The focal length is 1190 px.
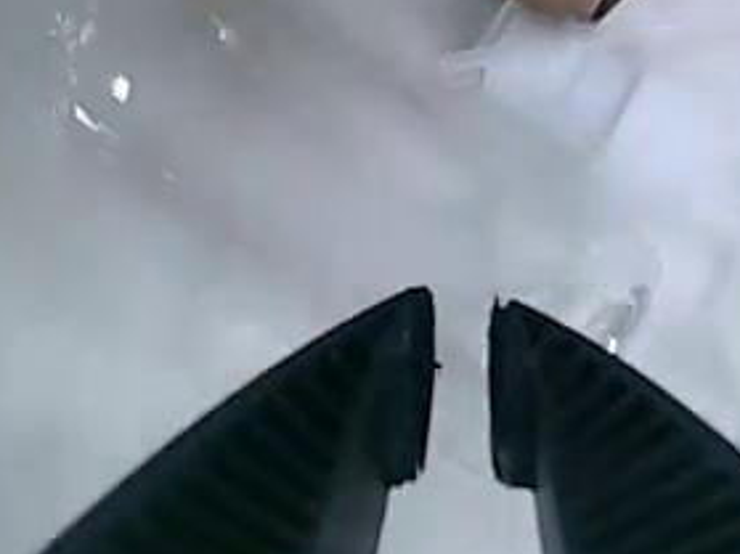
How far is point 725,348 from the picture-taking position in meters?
0.212

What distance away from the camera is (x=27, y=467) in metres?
0.206

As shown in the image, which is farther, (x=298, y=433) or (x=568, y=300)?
(x=568, y=300)

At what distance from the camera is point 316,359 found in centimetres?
12.7

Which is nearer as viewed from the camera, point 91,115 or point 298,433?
point 298,433

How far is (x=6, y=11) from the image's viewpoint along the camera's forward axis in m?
0.207

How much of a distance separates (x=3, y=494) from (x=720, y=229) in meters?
0.129

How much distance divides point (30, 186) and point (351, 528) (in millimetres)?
115

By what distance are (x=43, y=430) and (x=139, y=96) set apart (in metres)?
0.057

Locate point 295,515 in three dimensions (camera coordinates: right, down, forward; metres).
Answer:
(-0.006, 0.020, 0.104)

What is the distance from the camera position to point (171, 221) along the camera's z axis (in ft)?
0.682

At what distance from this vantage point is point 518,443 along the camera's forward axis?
126mm

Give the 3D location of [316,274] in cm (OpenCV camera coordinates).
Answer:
(-0.9, -0.1, 20.9)

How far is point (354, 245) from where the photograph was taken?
20.9 centimetres

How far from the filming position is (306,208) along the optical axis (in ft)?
0.685

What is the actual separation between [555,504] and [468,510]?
0.107 meters

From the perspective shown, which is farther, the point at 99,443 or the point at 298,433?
the point at 99,443

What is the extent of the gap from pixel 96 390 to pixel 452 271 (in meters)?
0.062

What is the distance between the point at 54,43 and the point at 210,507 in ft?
0.412

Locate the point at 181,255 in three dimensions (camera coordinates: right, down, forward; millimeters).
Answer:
(-32, -4, 208)

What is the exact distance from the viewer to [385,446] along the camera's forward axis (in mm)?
126
